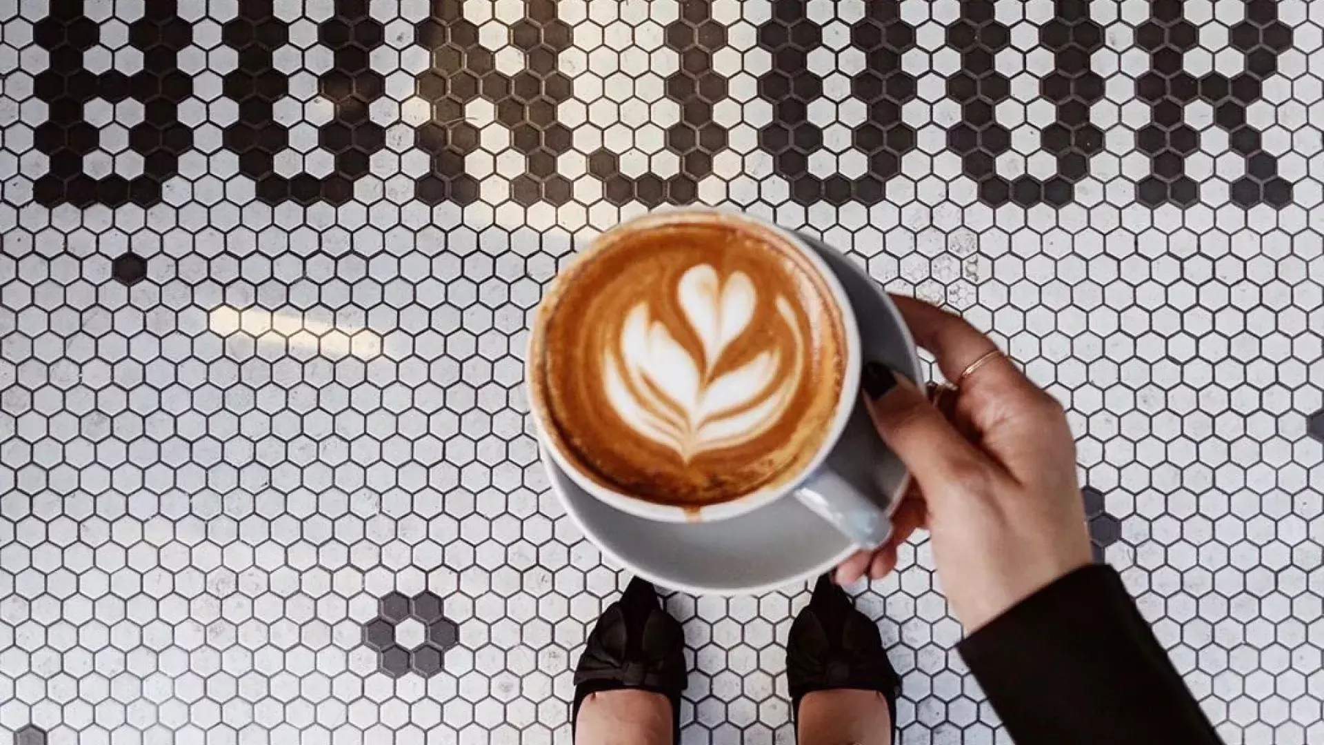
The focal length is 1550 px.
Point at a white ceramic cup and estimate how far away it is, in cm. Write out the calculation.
Position in the image: (811, 477)
Edges: (536, 316), (899, 493)
Size in the image = √((899 - 536)² + (493 - 316)²) = 404 px
True size ≈ 14.3 cm
Depth = focal length × true size / size in the image = 1550 × 14.3 / 404 = 54.9 cm
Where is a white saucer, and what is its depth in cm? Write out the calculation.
Position in the image: (760, 529)
Edges: (657, 582), (909, 330)
Size in the image = √((909 - 657)² + (582 - 330)²) = 356 px
True size ≈ 13.7 cm
Depth = focal length × true size / size in the image = 1550 × 13.7 / 356 = 59.6 cm
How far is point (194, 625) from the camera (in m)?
0.86
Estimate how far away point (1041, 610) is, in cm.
57.9
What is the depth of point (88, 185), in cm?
86.8
